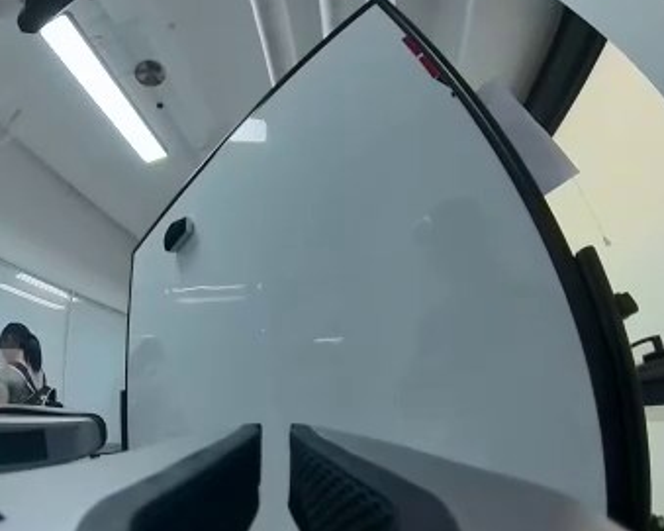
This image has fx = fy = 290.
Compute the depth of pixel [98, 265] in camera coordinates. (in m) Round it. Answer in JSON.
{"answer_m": 3.0}
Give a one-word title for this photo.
Whiteboard
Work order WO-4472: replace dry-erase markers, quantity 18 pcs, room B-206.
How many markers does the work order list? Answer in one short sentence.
The work order lists 18 pcs.
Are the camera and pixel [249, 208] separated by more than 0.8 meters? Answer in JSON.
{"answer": false}
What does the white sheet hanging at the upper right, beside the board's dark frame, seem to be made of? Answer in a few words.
Paper, by the look of it
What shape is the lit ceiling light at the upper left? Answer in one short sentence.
It is a long, narrow rectangle.
